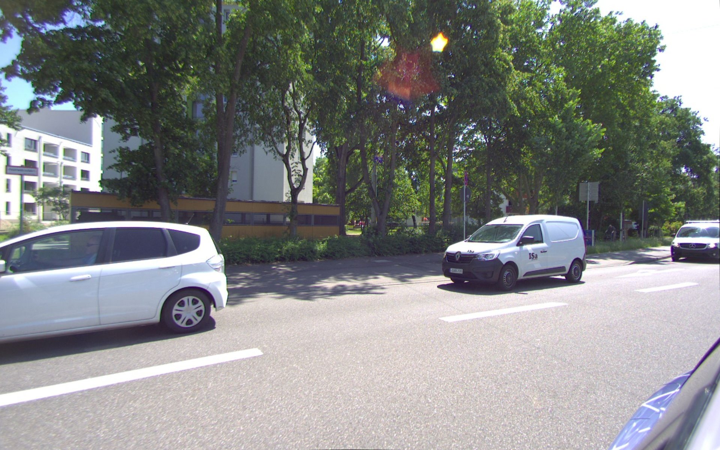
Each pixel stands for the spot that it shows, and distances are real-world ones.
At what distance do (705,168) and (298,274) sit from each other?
2149 inches

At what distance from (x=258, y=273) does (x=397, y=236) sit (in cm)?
931

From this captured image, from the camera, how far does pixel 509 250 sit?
865 cm

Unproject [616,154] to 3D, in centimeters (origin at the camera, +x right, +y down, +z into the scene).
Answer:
(1911, -468, 2726)

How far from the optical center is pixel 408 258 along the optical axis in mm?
14683

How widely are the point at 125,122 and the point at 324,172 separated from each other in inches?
2308

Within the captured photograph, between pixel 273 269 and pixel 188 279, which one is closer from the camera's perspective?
pixel 188 279

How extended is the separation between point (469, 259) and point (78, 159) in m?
71.4

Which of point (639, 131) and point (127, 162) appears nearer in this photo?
point (127, 162)

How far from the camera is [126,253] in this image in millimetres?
5532

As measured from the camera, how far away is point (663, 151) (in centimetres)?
3688

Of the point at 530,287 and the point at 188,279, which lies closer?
the point at 188,279

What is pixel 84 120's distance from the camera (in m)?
11.1

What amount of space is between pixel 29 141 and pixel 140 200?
57.1 meters

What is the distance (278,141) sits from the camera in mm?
19509

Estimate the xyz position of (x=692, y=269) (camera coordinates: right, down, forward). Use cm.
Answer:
(1203, 166, 1327)

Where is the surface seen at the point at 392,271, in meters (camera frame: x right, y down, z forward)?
(1.13, 1.48, 11.27)

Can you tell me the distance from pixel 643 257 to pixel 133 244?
20.1 metres

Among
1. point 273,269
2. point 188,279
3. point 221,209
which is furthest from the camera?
point 221,209

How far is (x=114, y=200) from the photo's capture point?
1308 cm

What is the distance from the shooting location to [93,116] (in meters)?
9.93

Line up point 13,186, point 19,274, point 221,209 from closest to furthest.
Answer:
point 19,274, point 221,209, point 13,186

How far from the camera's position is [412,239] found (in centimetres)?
1699
